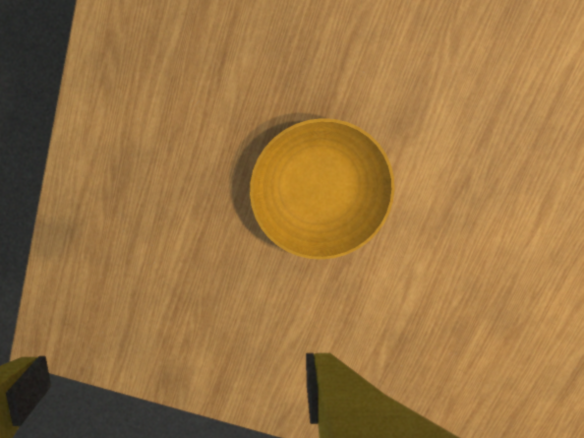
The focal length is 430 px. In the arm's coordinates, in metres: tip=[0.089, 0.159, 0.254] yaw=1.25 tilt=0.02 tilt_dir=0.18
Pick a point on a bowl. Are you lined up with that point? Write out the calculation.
Bowl: pixel (321, 188)
Where the gripper would land: (244, 173)
Gap right in the image ~ 0.081 m
Gap up in the image ~ -0.017 m
Image right, in the arm's axes = (cos(yaw), sin(yaw)) = (cos(1.25), sin(1.25)) = (0.315, 0.949)
Image up, in the arm's axes = (-sin(yaw), cos(yaw)) = (-0.949, 0.315)
Move = gap right * image right + gap up * image up = 0.081 * (0.315, 0.949) + (-0.017) * (-0.949, 0.315) = (0.042, 0.072) m
Goal = tip + move = (0.089, 0.159) + (0.042, 0.072) = (0.131, 0.231) m
Distance to move = sqrt(0.042**2 + 0.072**2) = 0.083 m
Lined up (within 0.02 m)? 0.083 >= 0.02, so no
